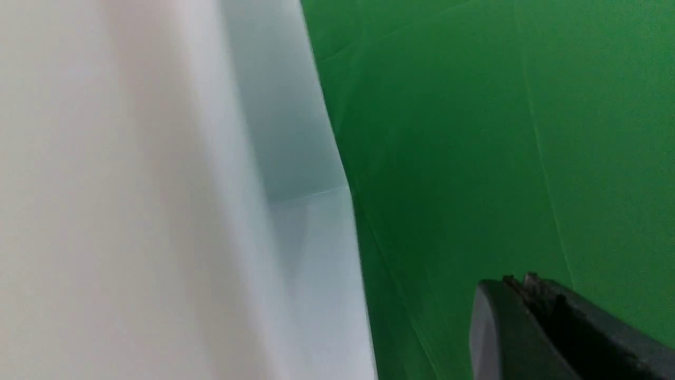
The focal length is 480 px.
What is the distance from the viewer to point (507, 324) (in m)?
0.098

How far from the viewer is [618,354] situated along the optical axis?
0.085 meters

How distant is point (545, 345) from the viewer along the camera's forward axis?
3.46 inches

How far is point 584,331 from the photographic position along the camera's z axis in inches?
3.66

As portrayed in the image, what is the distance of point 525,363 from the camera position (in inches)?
3.33
